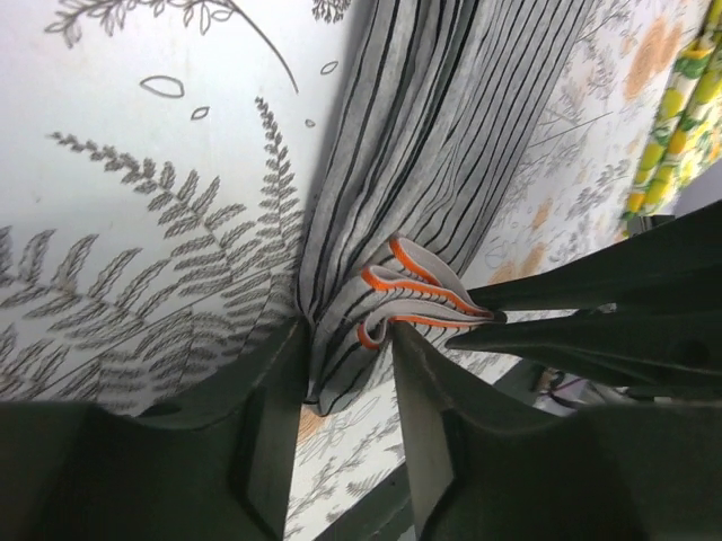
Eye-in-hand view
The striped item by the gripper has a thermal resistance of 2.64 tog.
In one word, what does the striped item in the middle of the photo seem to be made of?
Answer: Fabric
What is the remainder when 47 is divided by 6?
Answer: The remainder is 5.
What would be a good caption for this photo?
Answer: Dark gripper fingers reach toward a bunched-up piece of striped cloth on a leaf-patterned surface.
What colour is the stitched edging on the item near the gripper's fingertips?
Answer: The edging is orange.
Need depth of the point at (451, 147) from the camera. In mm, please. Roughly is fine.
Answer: 144
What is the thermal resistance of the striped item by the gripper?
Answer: 2.64 tog
